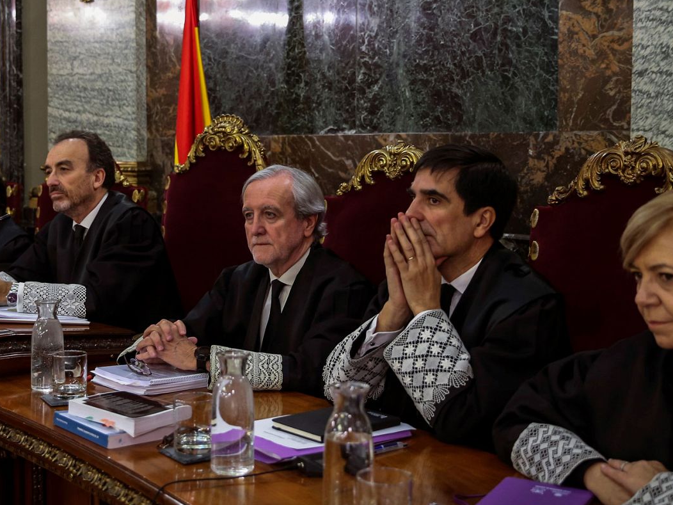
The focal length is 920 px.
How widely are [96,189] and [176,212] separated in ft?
1.12

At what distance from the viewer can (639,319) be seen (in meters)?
2.26

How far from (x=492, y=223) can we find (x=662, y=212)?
0.71 metres

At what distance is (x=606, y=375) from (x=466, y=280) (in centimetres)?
59

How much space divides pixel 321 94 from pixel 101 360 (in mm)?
2213

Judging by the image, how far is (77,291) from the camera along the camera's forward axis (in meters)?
3.25

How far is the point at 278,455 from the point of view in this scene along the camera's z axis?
168cm

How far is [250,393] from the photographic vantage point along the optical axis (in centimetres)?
163

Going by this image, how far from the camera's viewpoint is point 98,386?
7.39 feet

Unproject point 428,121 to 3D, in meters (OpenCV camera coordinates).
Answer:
(0.41, -0.57, 4.08)

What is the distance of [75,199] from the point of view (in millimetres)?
3609

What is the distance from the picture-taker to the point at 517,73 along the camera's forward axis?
12.4 feet

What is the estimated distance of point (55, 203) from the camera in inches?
142

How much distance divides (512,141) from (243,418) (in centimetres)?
217

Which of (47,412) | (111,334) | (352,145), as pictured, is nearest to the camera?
(47,412)

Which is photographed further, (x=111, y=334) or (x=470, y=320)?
(x=111, y=334)

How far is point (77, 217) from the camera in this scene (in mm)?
3661

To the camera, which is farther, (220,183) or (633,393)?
(220,183)

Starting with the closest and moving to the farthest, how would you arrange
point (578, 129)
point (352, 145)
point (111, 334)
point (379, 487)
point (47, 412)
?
1. point (379, 487)
2. point (47, 412)
3. point (111, 334)
4. point (578, 129)
5. point (352, 145)

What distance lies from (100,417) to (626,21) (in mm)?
2152

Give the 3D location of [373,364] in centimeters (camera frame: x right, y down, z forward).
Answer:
(9, 26, 215)

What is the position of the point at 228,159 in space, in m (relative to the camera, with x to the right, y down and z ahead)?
(-0.42, -0.36, 3.51)

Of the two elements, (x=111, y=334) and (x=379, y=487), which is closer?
(x=379, y=487)
